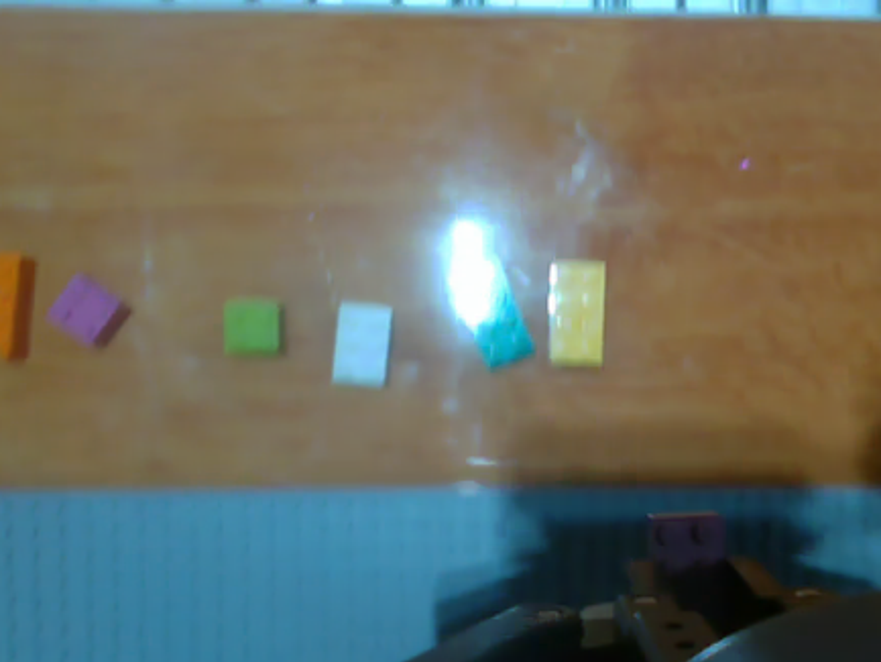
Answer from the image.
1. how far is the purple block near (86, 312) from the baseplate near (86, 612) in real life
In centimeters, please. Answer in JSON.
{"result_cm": 9.3}
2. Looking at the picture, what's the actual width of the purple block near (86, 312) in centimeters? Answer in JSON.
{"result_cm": 1.9}
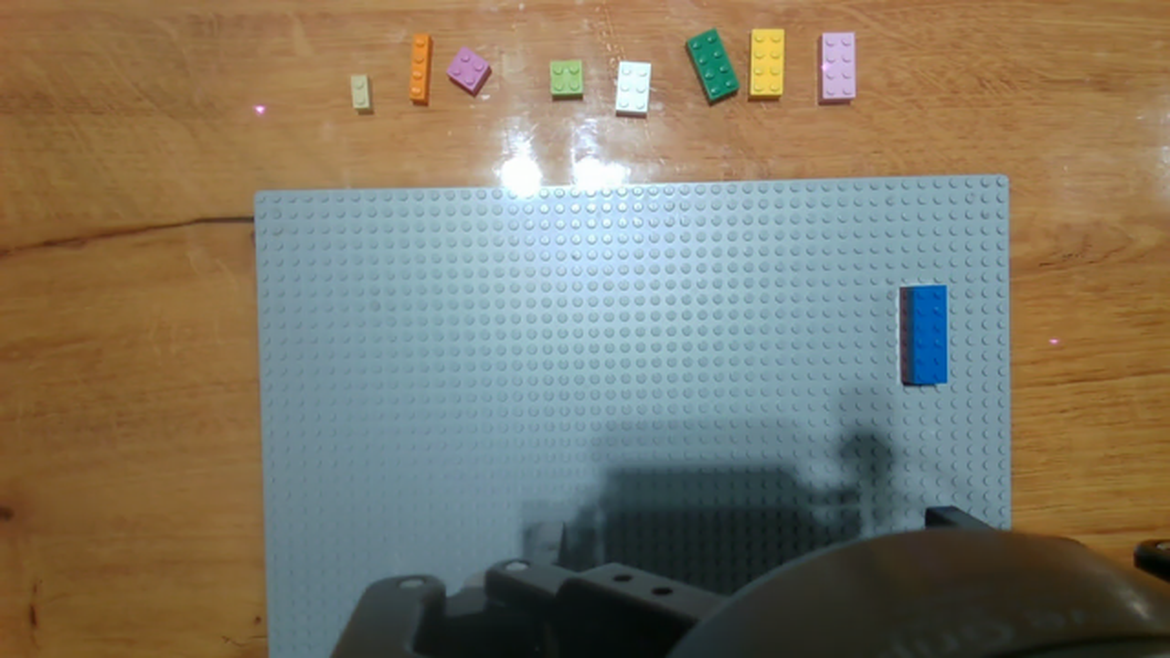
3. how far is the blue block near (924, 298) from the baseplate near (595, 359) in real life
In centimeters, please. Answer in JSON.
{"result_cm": 16.5}
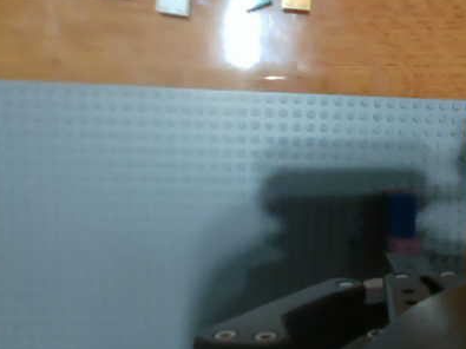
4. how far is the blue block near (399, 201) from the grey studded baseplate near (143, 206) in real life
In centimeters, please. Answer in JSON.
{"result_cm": 14.7}
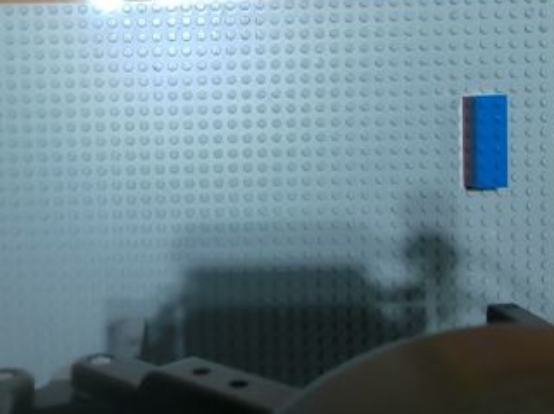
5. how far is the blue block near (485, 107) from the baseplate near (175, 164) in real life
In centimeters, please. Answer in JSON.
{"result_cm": 16.5}
